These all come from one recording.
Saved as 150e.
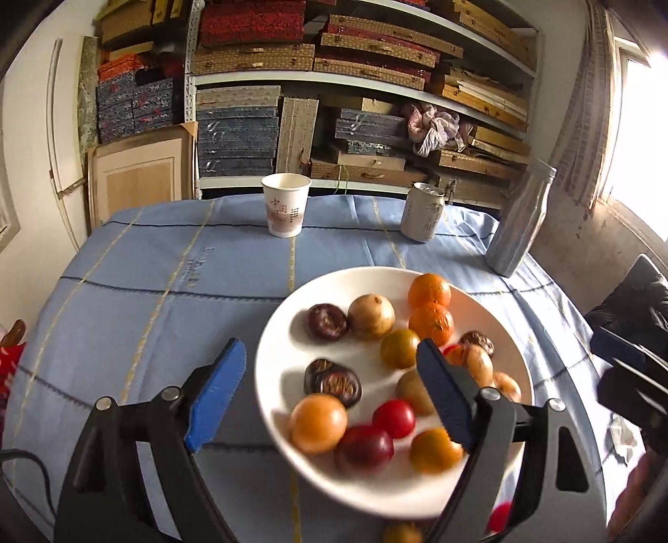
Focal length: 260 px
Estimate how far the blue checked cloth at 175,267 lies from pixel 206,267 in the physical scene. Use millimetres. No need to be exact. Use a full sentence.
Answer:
Measured point to point, pixel 206,267 and the blue checked cloth at 175,267 are 45 millimetres apart.
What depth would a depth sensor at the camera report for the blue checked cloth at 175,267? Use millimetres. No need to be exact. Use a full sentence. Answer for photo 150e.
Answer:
Seen from the camera, the blue checked cloth at 175,267 lies at a depth of 303 millimetres.
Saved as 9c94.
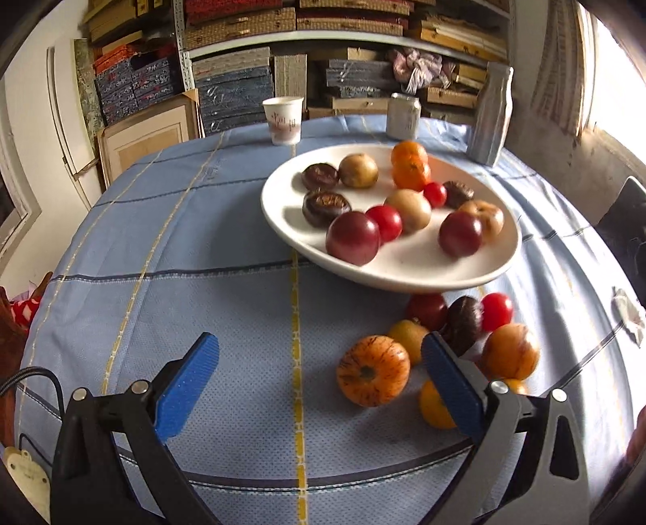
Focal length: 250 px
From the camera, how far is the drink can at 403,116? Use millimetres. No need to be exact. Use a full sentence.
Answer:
The estimated depth of the drink can at 403,116 from the camera is 385 millimetres.
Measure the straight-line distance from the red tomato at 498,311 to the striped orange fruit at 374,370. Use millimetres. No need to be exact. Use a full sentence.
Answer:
The red tomato at 498,311 and the striped orange fruit at 374,370 sit about 104 millimetres from each other.
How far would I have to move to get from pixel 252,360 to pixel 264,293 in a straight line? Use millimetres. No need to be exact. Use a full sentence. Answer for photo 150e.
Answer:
The Euclidean distance from pixel 252,360 to pixel 264,293 measures 90 millimetres.
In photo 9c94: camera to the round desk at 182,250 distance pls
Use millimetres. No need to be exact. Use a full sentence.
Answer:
The camera sees the round desk at 182,250 at a depth of 226 millimetres.
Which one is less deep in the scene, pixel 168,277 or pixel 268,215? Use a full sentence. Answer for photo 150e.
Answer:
Looking at pixel 168,277 and pixel 268,215, what sits nearer the lens is pixel 168,277.
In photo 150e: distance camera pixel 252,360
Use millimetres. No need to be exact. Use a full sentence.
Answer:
The picture puts pixel 252,360 at a depth of 221 millimetres.
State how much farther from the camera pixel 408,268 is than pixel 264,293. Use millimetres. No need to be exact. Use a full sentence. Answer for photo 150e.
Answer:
Taking pixel 264,293 as the reference, pixel 408,268 is farther away by 72 millimetres.
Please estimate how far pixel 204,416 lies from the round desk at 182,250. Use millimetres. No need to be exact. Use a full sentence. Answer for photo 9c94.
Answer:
Measured in 3D, the distance from pixel 204,416 to the round desk at 182,250 is 165 millimetres.
